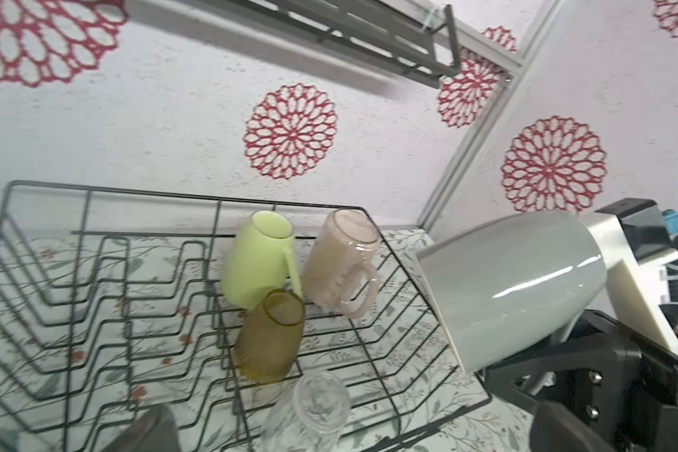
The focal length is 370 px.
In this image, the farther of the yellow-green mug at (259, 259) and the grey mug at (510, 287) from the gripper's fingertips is the yellow-green mug.
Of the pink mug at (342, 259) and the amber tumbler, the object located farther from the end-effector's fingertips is the pink mug.
